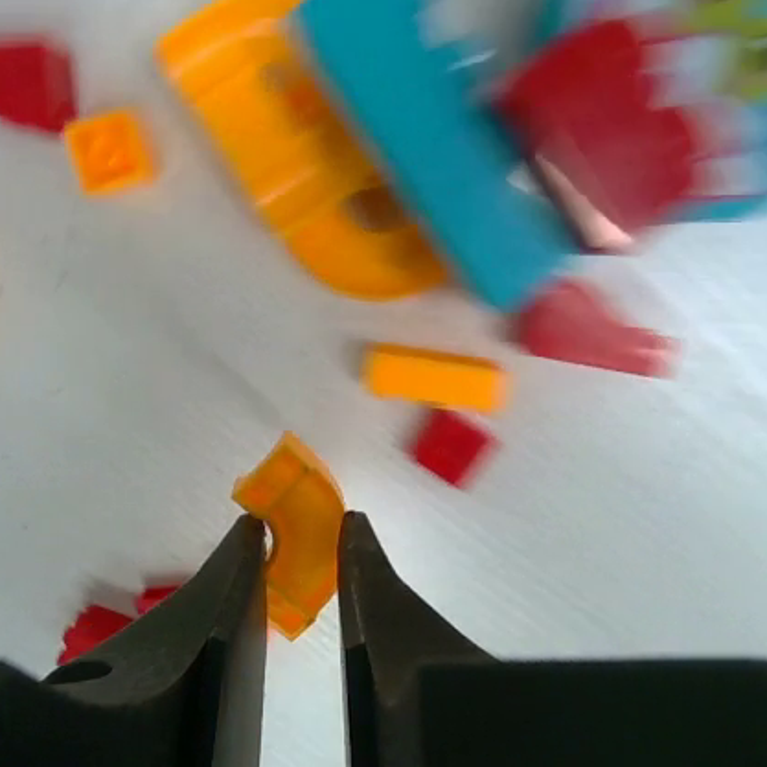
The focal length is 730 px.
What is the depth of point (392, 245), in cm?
16.9
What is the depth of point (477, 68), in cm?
12.3
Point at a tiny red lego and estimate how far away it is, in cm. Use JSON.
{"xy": [21, 76], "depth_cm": 15.8}
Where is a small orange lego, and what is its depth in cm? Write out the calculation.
Pixel: (111, 149)
Opposite edges: (98, 116), (122, 187)
Size in pixels = sqrt((122 - 98)^2 + (187 - 116)^2) = 75 px
Actual size ≈ 1.6 cm
Depth = focal length * actual size / size in pixels = 730 * 1.6 / 75 = 15.6 cm
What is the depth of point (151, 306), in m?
0.184
